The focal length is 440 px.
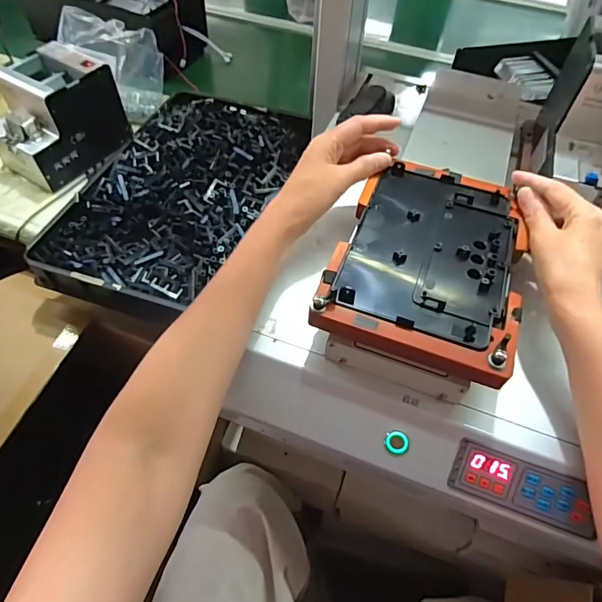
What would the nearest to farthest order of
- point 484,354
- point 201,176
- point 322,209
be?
point 484,354, point 322,209, point 201,176

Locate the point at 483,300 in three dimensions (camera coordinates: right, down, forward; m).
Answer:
(0.150, -0.001, 0.363)

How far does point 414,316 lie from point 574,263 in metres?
0.136

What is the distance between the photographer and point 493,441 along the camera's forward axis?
14.12 inches

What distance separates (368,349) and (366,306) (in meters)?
0.040

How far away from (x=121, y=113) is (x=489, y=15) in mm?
1161

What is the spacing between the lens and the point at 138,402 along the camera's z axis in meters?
0.299

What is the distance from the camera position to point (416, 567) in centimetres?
86.6

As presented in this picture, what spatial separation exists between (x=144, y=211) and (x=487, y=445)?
0.544 meters

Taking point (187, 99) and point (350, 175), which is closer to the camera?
point (350, 175)

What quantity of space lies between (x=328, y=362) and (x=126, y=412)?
6.77 inches

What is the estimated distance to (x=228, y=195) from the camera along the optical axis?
2.202ft

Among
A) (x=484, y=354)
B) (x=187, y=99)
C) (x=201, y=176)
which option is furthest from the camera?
(x=187, y=99)

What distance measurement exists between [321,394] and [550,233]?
0.788ft

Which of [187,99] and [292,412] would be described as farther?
[187,99]

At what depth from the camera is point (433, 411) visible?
1.222 ft

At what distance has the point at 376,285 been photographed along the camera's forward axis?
0.371 metres

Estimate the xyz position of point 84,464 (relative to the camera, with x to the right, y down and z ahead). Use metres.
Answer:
(-0.139, 0.105, 0.282)

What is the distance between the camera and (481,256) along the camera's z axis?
15.45 inches

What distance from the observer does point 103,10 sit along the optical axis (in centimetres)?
84.3

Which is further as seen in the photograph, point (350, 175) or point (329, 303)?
point (350, 175)

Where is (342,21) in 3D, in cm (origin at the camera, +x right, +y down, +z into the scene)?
(5.1, -34.3, 54.1)

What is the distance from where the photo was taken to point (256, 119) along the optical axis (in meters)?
0.767
